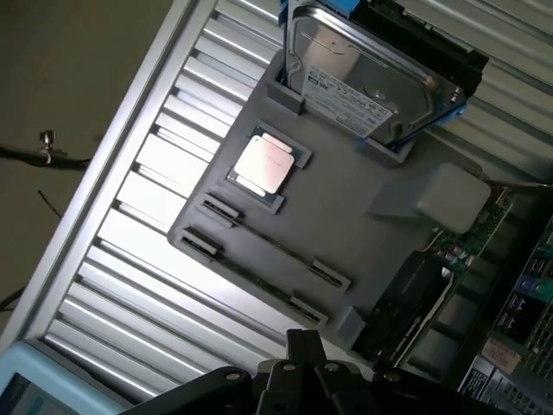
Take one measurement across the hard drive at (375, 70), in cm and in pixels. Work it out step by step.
Actual size: about 10.0 cm
Edge pixels: (288, 20), (451, 114)
Size in pixels = sqrt((451 - 288)^2 + (114 - 20)^2) = 188 px
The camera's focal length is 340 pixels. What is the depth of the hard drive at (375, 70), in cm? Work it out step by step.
Distance from the camera = focal length * actual size / size in pixels = 340 * 10.0 / 188 = 18.1 cm
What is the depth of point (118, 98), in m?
1.230
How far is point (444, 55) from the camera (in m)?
0.157
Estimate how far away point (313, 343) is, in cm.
13.3
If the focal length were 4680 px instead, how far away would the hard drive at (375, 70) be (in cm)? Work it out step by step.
Distance from the camera = focal length * actual size / size in pixels = 4680 * 10.0 / 188 = 248.9 cm
